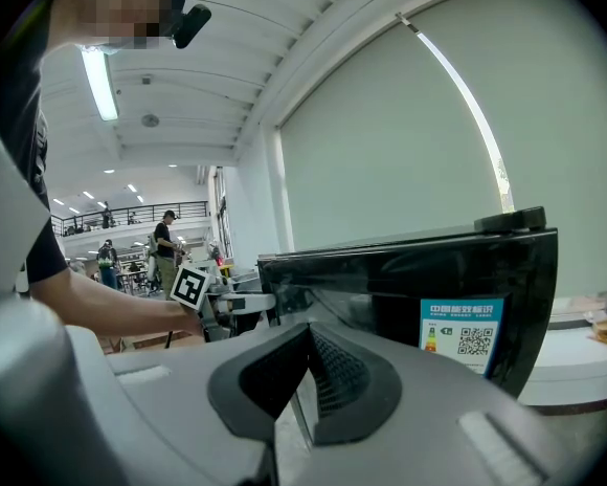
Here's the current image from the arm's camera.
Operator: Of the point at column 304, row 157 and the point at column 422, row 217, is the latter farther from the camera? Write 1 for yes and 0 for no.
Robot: 0
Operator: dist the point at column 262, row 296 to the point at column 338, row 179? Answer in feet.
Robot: Around 4.2 ft
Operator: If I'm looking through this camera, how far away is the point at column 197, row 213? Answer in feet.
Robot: Around 13.9 ft
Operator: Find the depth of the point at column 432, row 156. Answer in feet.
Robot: Around 2.4 ft
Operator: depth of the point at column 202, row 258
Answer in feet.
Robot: Around 9.5 ft
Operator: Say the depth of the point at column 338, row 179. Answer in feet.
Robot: Around 4.3 ft
